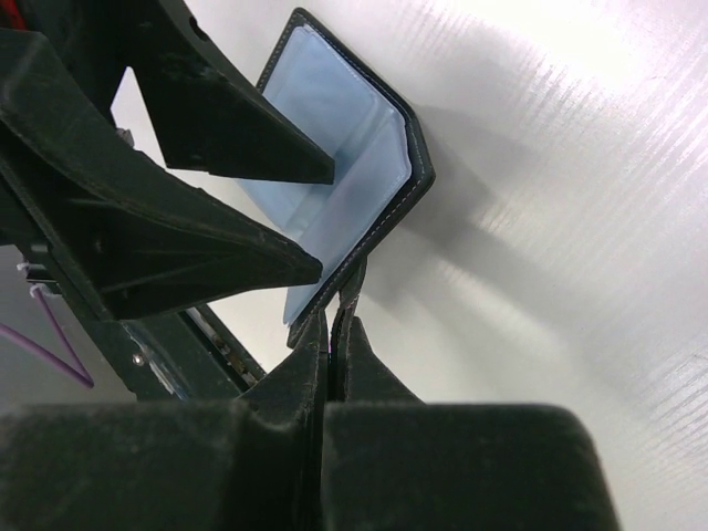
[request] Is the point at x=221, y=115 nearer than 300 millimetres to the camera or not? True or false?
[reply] True
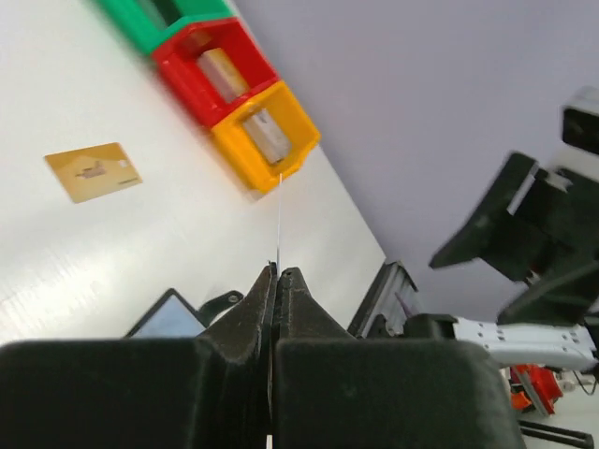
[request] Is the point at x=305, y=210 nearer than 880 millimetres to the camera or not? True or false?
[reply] True
